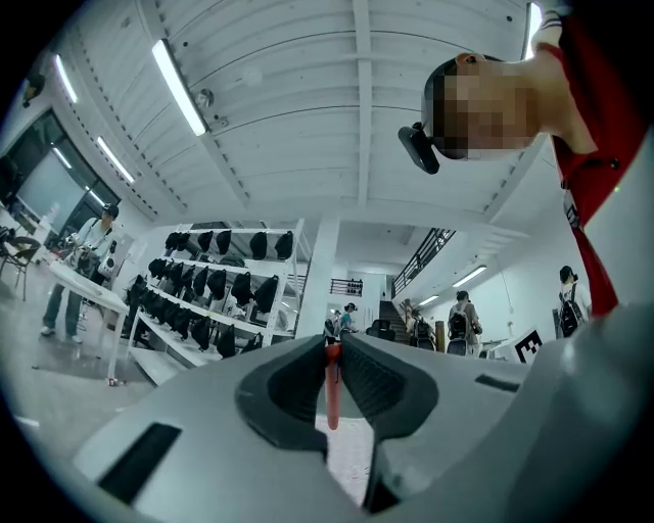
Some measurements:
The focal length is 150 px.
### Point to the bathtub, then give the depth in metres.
No bathtub in view, so I can't say.

### At which pixel can you see a red marker, and how far away, in metres?
332,388, 0.1 m

